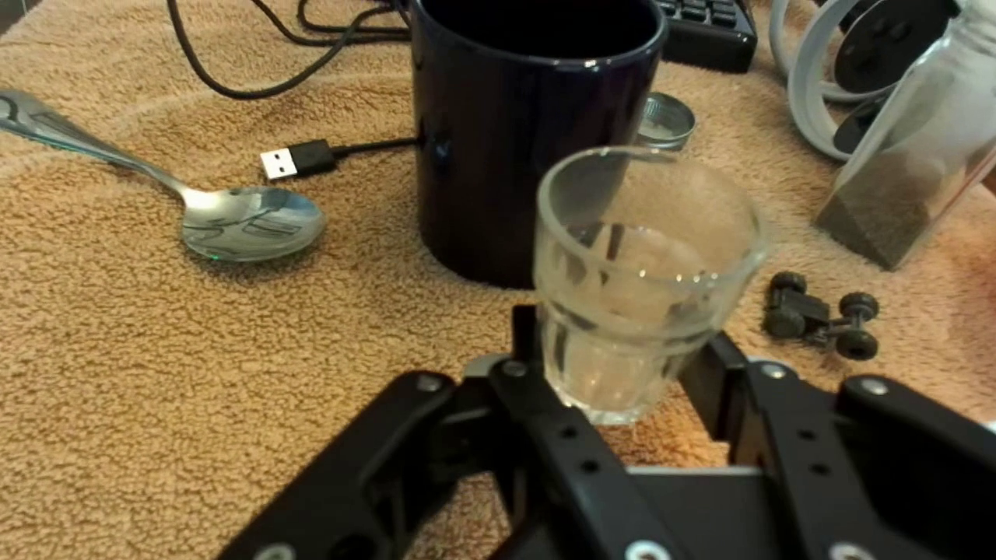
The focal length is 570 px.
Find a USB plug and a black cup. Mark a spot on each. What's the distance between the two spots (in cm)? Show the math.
USB plug: pixel (302, 160), depth ≈ 25.1 cm
Black cup: pixel (534, 67), depth ≈ 15.6 cm
Difference across the image ≈ 9.7 cm
Depth difference = 25.1 - 15.6 = 9.5 cm
Straight-line distance = √(difference across the image² + depth difference²) = √(9.7² + 9.5²) = 13.6 cm
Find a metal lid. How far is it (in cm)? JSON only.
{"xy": [669, 117], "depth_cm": 30.6}
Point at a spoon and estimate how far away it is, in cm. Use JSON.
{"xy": [254, 222], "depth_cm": 21.1}
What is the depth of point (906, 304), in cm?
23.8
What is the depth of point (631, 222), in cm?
15.1
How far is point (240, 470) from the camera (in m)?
0.165
